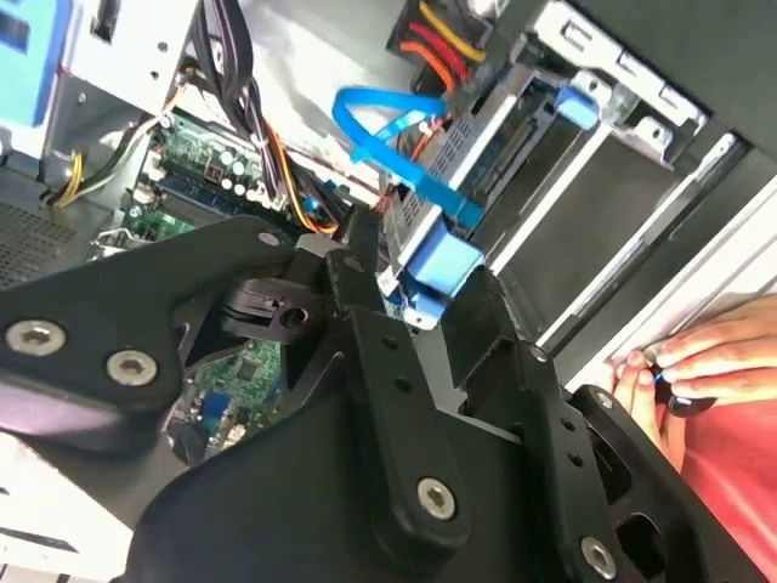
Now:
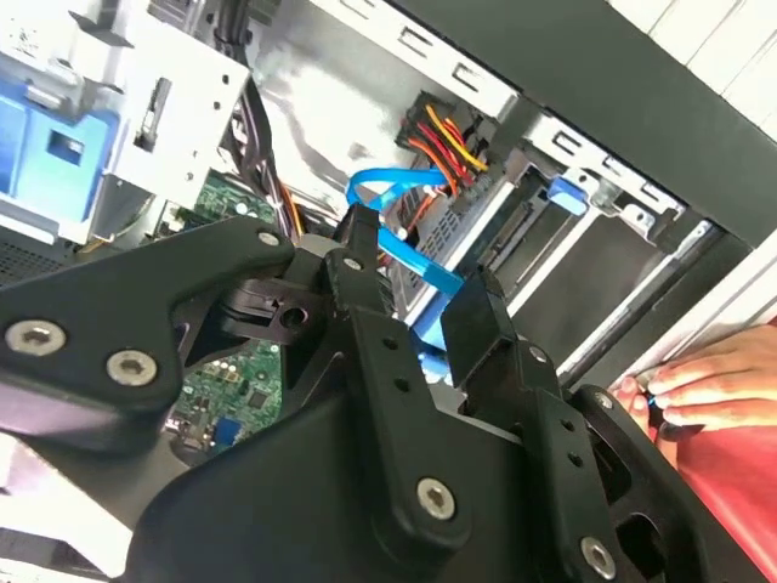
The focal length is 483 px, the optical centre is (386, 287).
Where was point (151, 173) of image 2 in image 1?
[111, 69]
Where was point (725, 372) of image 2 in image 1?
[737, 340]
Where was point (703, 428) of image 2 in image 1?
[714, 401]
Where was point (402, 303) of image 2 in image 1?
[396, 246]
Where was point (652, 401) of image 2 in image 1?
[659, 376]
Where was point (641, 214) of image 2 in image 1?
[657, 129]
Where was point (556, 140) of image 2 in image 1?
[564, 32]
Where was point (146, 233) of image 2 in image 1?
[127, 188]
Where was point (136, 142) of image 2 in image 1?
[93, 30]
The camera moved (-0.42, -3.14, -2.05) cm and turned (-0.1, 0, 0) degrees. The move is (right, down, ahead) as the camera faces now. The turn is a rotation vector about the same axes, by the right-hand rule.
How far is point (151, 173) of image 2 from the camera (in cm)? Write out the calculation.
Same point in image 1: (111, 69)
Lens distortion: small
Corrected for the turn = (111, 69) rotated by (0.1, 0, 0) degrees = (111, 68)
Shift in y = 68 − 173 = -105 px
Pixels from centre = 68 − 287 = -219 px
Depth = (focal length × move down − pixels from centre × move ahead) ÷ shift = (483 × (-3.14) − (-219) × (-2.05)) ÷ (-105) = (-1516.62 − 448.95) ÷ (-105) = -1965.57 ÷ (-105) = 18.7 cm
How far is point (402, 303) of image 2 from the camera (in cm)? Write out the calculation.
Same point in image 1: (396, 246)
Lens distortion: small
Corrected for the turn = (396, 246) rotated by (0.1, 0, 0) degrees = (396, 245)
Shift in y = 245 − 303 = -58 px
Pixels from centre = 245 − 287 = -42 px
Depth = (focal length × move down − pixels from centre × move ahead) ÷ shift = (483 × (-3.14) − (-42) × (-2.05)) ÷ (-58) = (-1516.62 − 86.1) ÷ (-58) = -1602.72 ÷ (-58) = 27.6 cm
